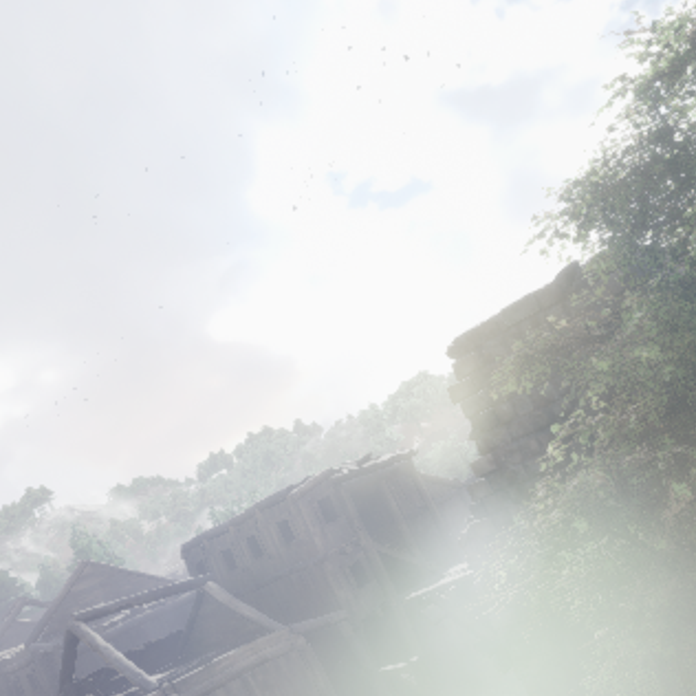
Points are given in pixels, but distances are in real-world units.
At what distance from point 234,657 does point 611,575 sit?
19.4 m

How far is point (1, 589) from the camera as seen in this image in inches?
2386

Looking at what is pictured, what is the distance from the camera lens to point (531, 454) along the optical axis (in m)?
13.9

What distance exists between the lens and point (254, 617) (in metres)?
24.6

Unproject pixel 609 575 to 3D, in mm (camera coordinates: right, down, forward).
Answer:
(2130, 1856, 5274)

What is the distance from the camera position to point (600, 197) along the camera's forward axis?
22.0 ft

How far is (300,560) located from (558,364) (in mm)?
22117

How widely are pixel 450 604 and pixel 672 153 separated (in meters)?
12.2

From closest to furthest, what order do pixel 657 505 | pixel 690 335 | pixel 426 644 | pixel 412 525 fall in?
1. pixel 690 335
2. pixel 657 505
3. pixel 426 644
4. pixel 412 525

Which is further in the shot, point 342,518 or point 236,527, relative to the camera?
point 236,527

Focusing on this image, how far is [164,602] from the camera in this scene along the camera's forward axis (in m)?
38.3

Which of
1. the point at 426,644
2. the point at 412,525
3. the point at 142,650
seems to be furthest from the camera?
the point at 412,525

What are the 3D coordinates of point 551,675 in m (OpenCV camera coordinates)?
(4.40, 7.10, 13.82)

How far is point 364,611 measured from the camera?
85.4ft

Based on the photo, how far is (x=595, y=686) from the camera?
426 cm

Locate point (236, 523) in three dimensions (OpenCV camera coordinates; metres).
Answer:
(-4.51, 7.47, 29.53)

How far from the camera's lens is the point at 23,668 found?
36.2 m

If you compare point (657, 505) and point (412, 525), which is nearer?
point (657, 505)

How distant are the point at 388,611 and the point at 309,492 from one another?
22.5ft

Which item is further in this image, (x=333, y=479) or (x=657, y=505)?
(x=333, y=479)

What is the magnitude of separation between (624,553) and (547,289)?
8609 mm

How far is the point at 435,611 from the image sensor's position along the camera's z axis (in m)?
16.0

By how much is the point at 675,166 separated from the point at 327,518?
24.4 metres
